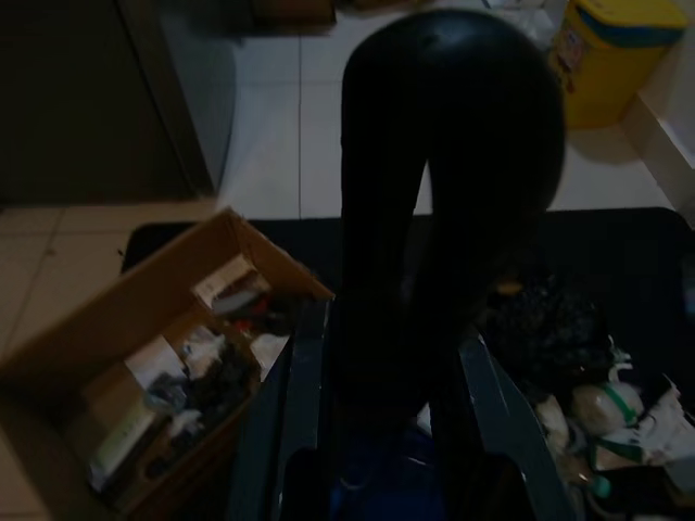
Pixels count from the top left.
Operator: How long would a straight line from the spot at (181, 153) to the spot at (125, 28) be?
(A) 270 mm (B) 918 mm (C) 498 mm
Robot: (A)
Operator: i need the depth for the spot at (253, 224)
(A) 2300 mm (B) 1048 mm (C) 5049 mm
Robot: (B)
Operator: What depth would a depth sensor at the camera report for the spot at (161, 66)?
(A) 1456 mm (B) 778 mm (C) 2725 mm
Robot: (B)
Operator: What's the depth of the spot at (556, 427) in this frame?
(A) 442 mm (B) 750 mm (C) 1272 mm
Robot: (B)
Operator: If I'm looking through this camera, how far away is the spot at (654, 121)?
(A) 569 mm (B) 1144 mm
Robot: (B)
